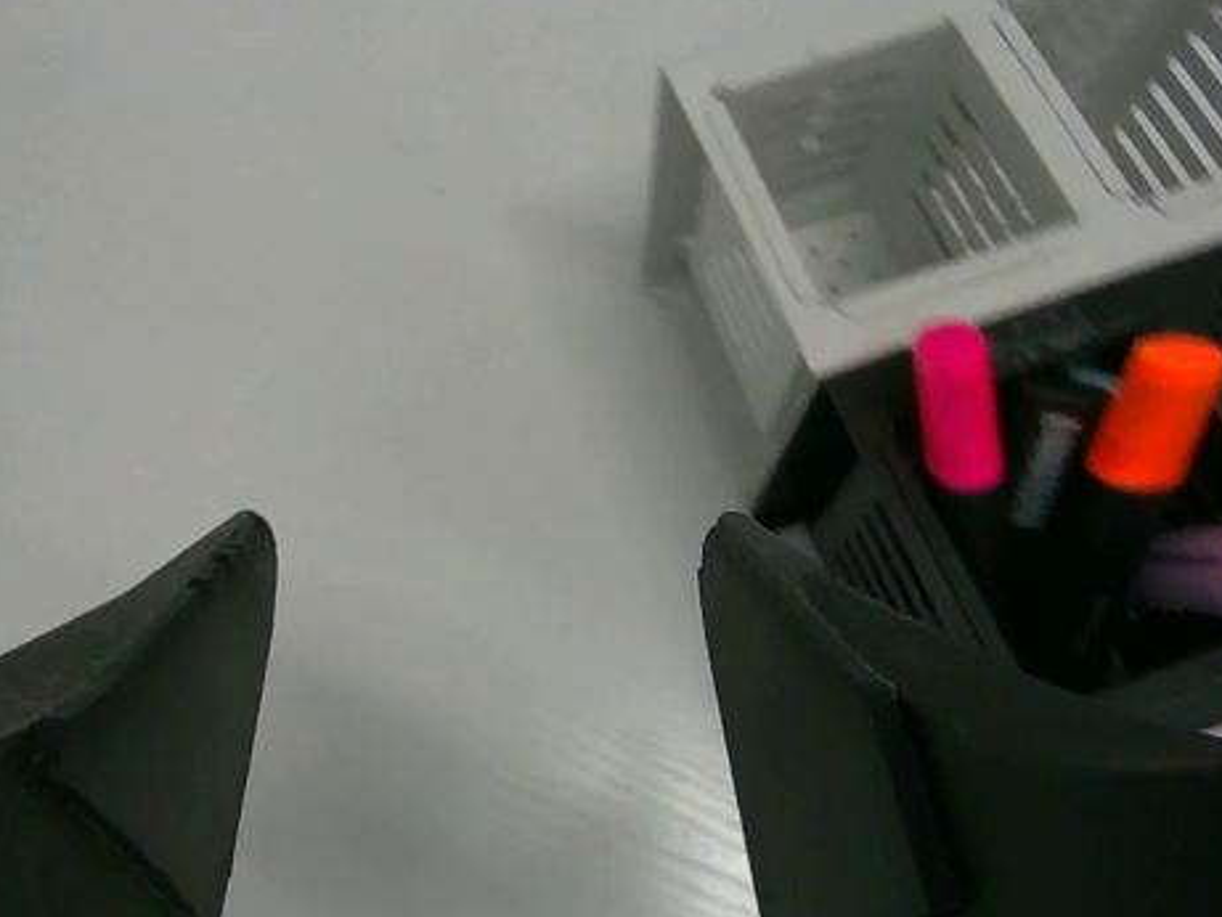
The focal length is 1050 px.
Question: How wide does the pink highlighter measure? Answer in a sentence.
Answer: It's about 1.8 cm across.

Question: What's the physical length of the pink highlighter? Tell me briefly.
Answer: Looks like 6.3 cm.

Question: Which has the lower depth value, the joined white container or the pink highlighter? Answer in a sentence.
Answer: The pink highlighter is nearer.

